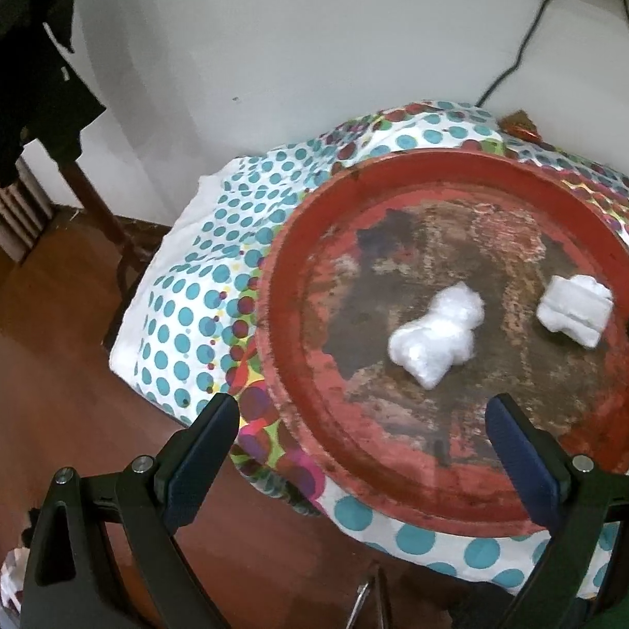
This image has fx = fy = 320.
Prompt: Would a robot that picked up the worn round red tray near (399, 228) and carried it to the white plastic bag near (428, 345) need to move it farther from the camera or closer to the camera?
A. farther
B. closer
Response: B.

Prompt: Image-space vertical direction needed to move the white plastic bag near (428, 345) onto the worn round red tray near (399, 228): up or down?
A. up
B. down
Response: A.

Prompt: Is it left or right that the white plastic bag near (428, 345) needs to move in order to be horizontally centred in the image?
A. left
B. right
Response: A.

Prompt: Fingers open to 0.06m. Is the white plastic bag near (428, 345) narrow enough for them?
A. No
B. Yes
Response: B.

